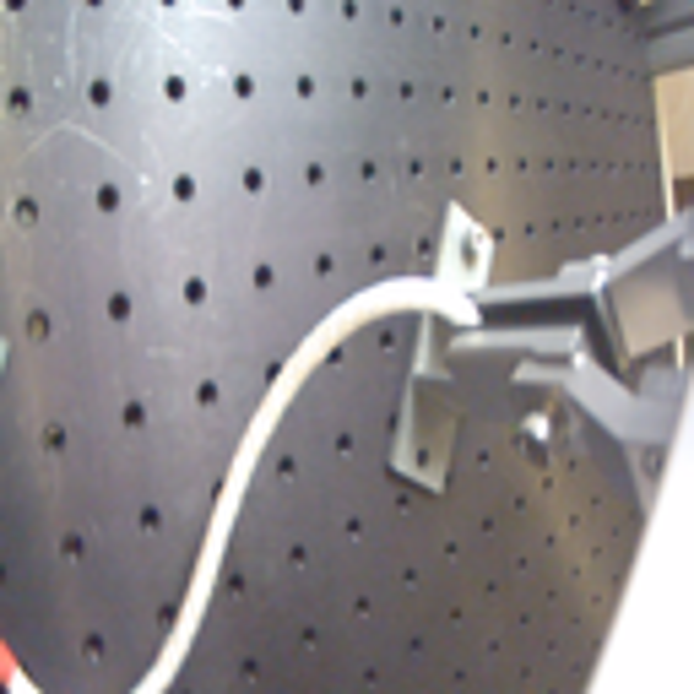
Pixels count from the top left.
Can you tell how far the spot at (642, 138) is from the camera?
A) 14.1 inches B) 8.2 inches
A
which is nearer, the spot at (192, 501) or the spot at (447, 479)
A) the spot at (192, 501) B) the spot at (447, 479)
A
What is the distance between the camera and the spot at (387, 420)?
A) 4.6 inches B) 8.6 inches
B
